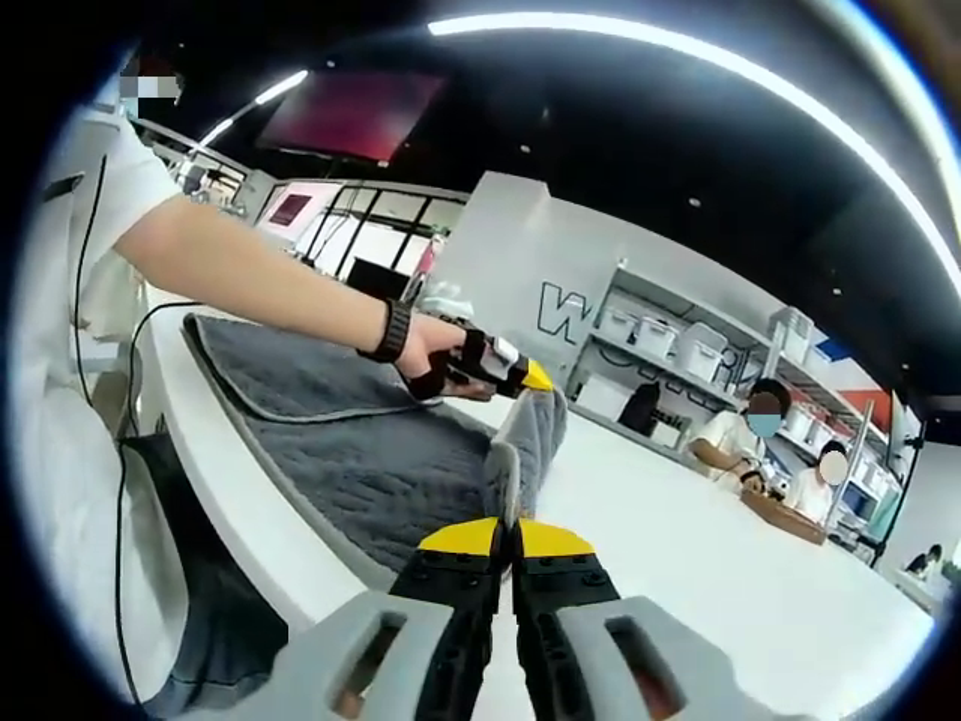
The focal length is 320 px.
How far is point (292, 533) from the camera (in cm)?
11.6
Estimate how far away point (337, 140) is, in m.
0.61
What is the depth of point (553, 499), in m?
0.31
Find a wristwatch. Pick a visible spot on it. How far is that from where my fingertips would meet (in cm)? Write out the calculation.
Where the fingertips would meet: pixel (525, 505), depth: about 12.8 cm
Wristwatch: pixel (392, 344), depth: about 27.6 cm
Forward = object depth - fingertip depth = 27.6 - 12.8 = 14.8 cm
Right of the fingertips: about -10.8 cm
Down from the fingertips: about -8.4 cm
Straight-line distance = sqrt(forward^2 + right^2 + down^2) = sqrt(14.8^2 + (-10.8)^2 + (-8.4)^2) = 20.2 cm
